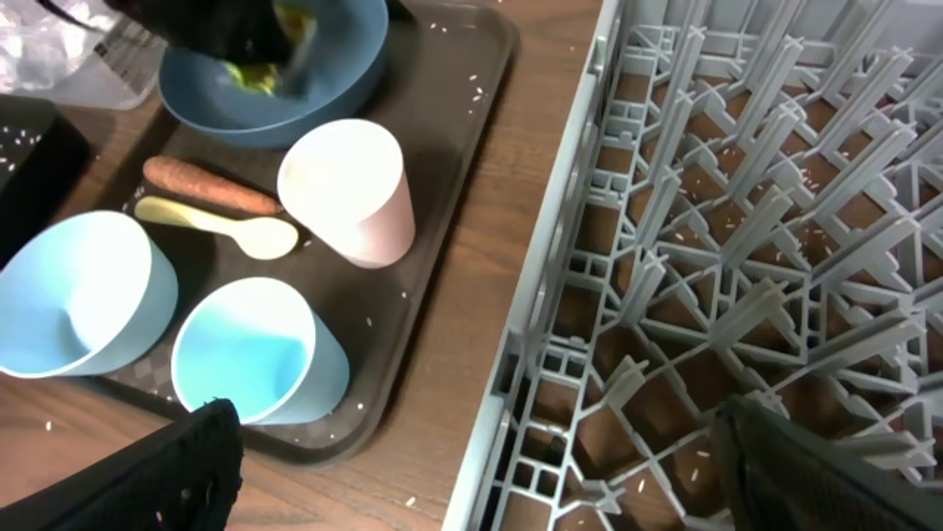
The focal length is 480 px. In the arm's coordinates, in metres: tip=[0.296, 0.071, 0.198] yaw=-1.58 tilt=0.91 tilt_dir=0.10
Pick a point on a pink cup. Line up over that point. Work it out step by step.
Pink cup: pixel (342, 174)
Going straight down, the gripper lands at: (515, 484)
Gap right in the picture: about -0.106 m
Gap up in the picture: about 0.185 m
Picture right, in the arm's axes = (cos(yaw), sin(yaw)) = (cos(-1.58), sin(-1.58)) = (-0.009, -1.000)
Picture up, in the arm's axes = (-sin(yaw), cos(yaw)) = (1.000, -0.009)
Move = gap right * picture right + gap up * picture up = -0.106 * (-0.009, -1.000) + 0.185 * (1.000, -0.009) = (0.186, 0.104) m
New position = tip + move = (0.296, 0.071) + (0.186, 0.104) = (0.482, 0.175) m
Length of the move = sqrt(0.186^2 + 0.104^2) = 0.213 m
Already lined up (within 0.02 m)? 0.213 >= 0.02, so no
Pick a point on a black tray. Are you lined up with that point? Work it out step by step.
Black tray: pixel (423, 102)
Going straight down, the gripper lands at: (515, 484)
Gap right in the picture: about -0.068 m
Gap up in the picture: about 0.297 m
Picture right, in the arm's axes = (cos(yaw), sin(yaw)) = (cos(-1.58), sin(-1.58)) = (-0.009, -1.000)
Picture up, in the arm's axes = (-sin(yaw), cos(yaw)) = (1.000, -0.009)
Move = gap right * picture right + gap up * picture up = -0.068 * (-0.009, -1.000) + 0.297 * (1.000, -0.009) = (0.298, 0.065) m
New position = tip + move = (0.296, 0.071) + (0.298, 0.065) = (0.594, 0.136) m
Length of the move = sqrt(0.298^2 + 0.065^2) = 0.305 m
Lined up (within 0.02 m)? 0.305 >= 0.02, so no
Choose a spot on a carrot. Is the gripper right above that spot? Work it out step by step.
Carrot: pixel (184, 179)
Going straight down, the gripper lands at: (515, 484)
Gap right in the picture: about -0.252 m
Gap up in the picture: about 0.218 m
Picture right, in the arm's axes = (cos(yaw), sin(yaw)) = (cos(-1.58), sin(-1.58)) = (-0.009, -1.000)
Picture up, in the arm's axes = (-sin(yaw), cos(yaw)) = (1.000, -0.009)
Move = gap right * picture right + gap up * picture up = -0.252 * (-0.009, -1.000) + 0.218 * (1.000, -0.009) = (0.220, 0.250) m
New position = tip + move = (0.296, 0.071) + (0.220, 0.250) = (0.516, 0.321) m
Length of the move = sqrt(0.220^2 + 0.250^2) = 0.333 m
Lined up (within 0.02 m)? 0.333 >= 0.02, so no
